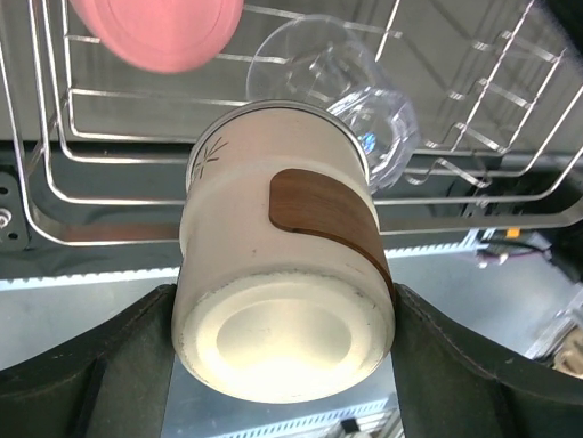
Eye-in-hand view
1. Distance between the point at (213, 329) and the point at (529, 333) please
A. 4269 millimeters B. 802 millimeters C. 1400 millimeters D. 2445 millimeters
B
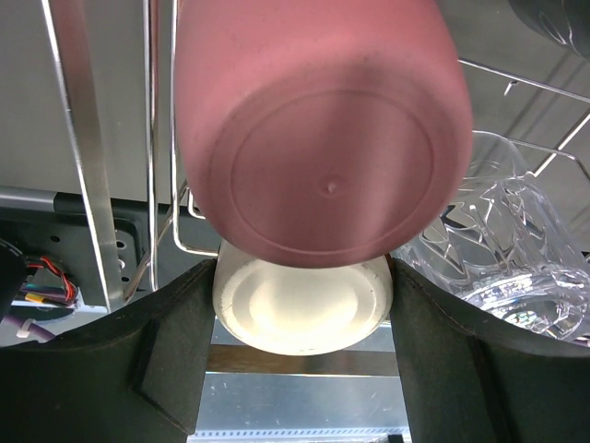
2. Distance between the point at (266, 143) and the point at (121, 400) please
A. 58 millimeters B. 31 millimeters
A
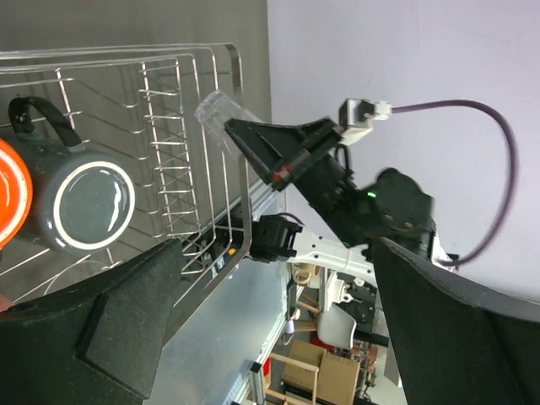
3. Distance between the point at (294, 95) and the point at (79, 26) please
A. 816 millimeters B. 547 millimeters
B
